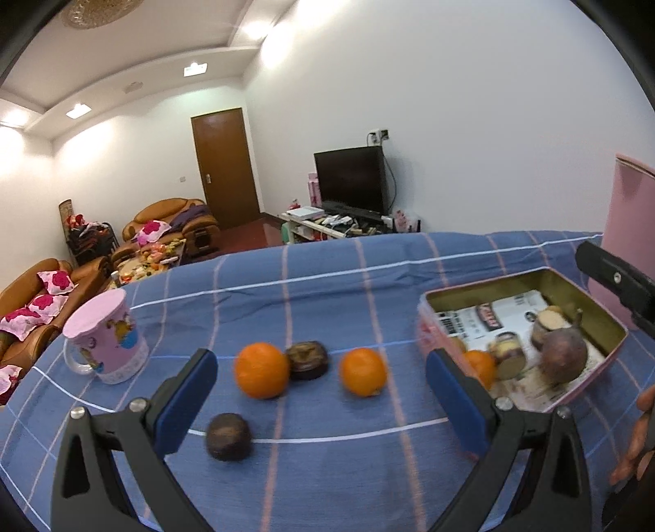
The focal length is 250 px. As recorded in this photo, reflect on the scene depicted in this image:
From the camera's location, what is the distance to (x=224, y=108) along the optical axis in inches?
130.82

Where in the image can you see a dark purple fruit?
(563,355)

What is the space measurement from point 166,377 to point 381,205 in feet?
4.975

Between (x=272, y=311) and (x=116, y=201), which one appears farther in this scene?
(x=116, y=201)

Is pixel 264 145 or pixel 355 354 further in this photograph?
pixel 264 145

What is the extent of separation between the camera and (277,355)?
19.0 cm

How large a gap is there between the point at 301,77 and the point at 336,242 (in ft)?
8.308

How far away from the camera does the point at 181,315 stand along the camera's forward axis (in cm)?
29.3

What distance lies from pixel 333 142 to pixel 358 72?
0.696 m

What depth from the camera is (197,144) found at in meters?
3.342

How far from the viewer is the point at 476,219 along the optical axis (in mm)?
1080

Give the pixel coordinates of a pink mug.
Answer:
(105, 338)

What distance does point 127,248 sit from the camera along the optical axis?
2351 millimetres

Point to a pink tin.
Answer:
[590, 295]

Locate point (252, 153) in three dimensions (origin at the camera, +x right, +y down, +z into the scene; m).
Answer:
(-1.190, -2.217, 3.879)

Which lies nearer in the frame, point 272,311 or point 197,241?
point 272,311

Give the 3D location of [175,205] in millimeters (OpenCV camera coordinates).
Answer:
(-2180, -1120, 3188)

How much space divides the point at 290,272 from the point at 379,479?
230mm

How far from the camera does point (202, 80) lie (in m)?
2.892

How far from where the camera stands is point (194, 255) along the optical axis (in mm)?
2930
